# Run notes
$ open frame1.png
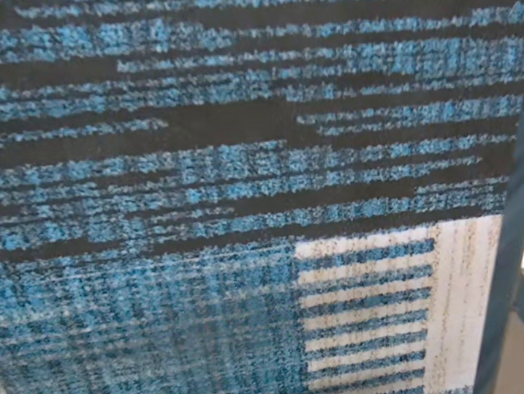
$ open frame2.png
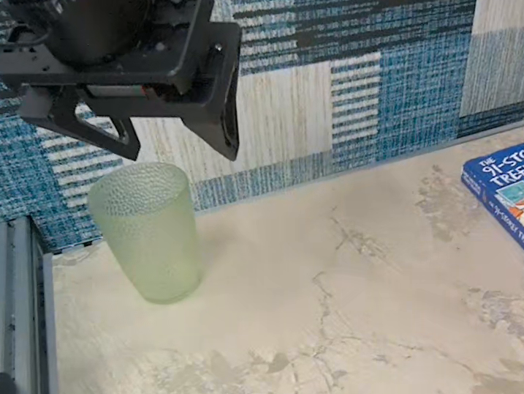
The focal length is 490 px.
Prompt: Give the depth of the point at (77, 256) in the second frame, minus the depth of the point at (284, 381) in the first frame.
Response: 270 mm

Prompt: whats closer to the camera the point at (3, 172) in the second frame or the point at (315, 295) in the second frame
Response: The point at (315, 295) in the second frame

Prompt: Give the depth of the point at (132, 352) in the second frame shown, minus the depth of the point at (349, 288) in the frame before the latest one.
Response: 179 mm

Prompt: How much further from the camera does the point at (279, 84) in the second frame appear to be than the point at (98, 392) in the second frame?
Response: 223 mm

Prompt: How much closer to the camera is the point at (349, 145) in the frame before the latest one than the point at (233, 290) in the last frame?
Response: 249 mm

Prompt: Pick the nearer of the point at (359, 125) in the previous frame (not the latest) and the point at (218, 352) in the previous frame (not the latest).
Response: The point at (359, 125) in the previous frame (not the latest)

